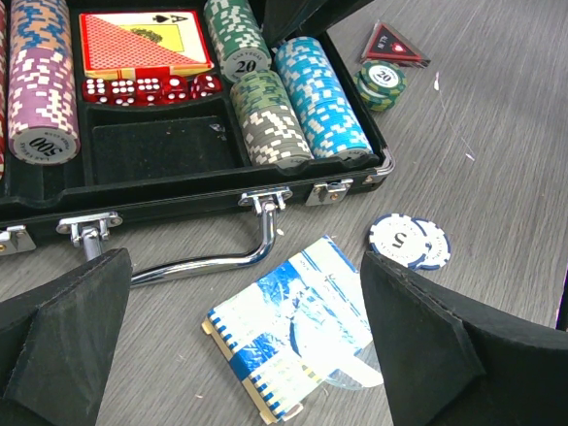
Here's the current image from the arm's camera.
depth at the spot at pixel (217, 185) ... 24.9 cm
the spot at pixel (186, 229) depth ... 26.8 cm
the spot at pixel (253, 10) camera depth ... 35.8 cm
which nearer the spot at pixel (502, 221) or the spot at pixel (268, 106) ... the spot at pixel (268, 106)
the spot at pixel (562, 288) range from camera ... 31.5 cm
spatial distance the spot at pixel (349, 6) to the spot at pixel (562, 288) ... 25.9 cm
the spot at pixel (349, 6) depth from viewpoint ... 31.9 cm
